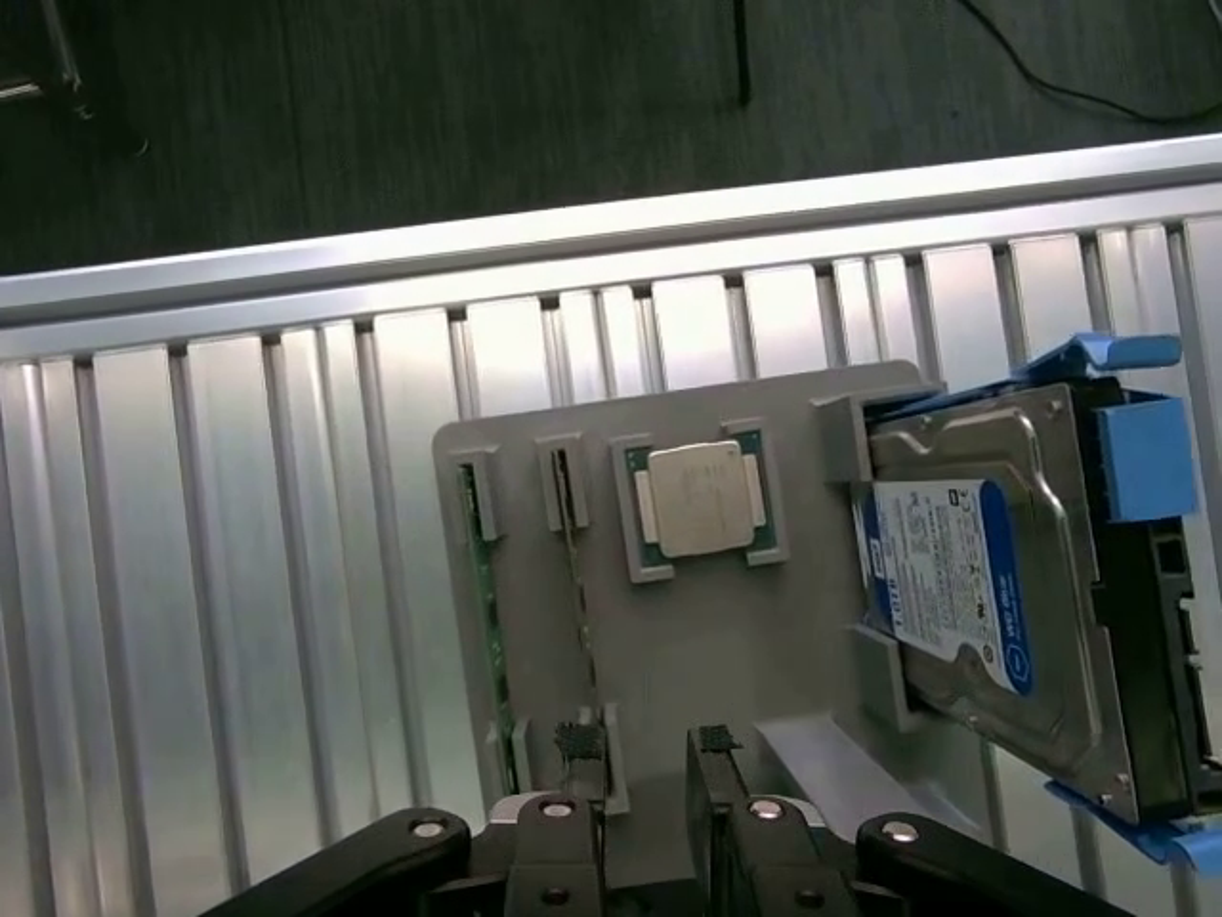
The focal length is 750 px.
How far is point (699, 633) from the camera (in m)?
0.309
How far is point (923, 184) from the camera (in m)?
0.328
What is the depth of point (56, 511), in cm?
31.0
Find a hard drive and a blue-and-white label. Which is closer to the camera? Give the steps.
Hard drive: at (1028, 577), depth ≈ 19.1 cm
Blue-and-white label: at (936, 535), depth ≈ 23.7 cm
Comparison: 19.1 < 23.7
Answer: hard drive
